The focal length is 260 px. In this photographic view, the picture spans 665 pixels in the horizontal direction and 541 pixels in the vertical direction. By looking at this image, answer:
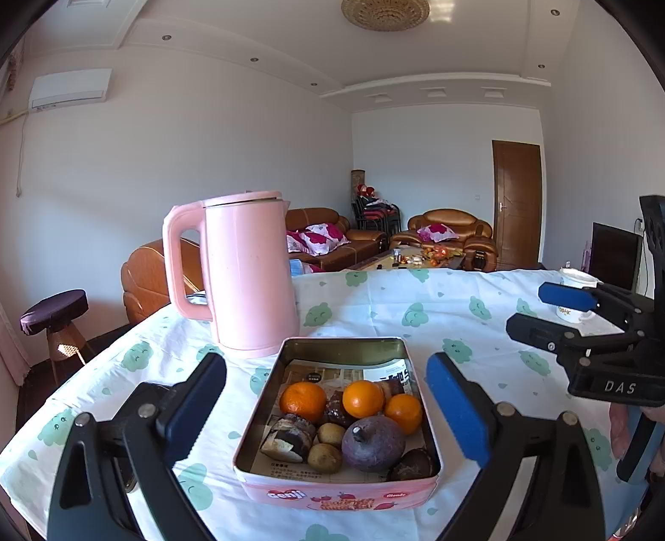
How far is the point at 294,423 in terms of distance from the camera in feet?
0.610

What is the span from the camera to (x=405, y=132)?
13.221 ft

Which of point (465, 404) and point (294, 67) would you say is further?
point (294, 67)

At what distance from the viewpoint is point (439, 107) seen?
359.5 cm

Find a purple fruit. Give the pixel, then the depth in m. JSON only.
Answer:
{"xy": [373, 443], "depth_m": 0.159}

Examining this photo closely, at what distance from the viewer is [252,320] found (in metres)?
0.342

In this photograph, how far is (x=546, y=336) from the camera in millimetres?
111

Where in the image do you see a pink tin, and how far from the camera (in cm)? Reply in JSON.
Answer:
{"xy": [339, 490], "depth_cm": 12.2}

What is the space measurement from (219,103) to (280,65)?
1019 mm

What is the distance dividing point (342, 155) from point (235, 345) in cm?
452.2

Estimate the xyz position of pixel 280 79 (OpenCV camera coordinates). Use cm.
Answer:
(-69.8, -269.3, 288.9)

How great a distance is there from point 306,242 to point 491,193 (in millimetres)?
3155

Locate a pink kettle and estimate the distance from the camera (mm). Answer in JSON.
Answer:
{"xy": [247, 280], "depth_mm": 332}

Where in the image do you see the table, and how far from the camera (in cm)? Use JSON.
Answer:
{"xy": [418, 297], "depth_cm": 47.9}

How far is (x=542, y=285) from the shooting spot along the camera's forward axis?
0.567 ft

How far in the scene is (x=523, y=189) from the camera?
3268 mm

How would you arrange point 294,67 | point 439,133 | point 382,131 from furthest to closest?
point 382,131
point 439,133
point 294,67

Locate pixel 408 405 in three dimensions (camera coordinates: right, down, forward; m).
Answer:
(0.066, 0.113, 0.193)

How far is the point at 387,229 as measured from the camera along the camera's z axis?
4099mm

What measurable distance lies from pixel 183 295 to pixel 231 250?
0.317 feet

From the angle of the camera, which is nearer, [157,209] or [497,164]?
[157,209]
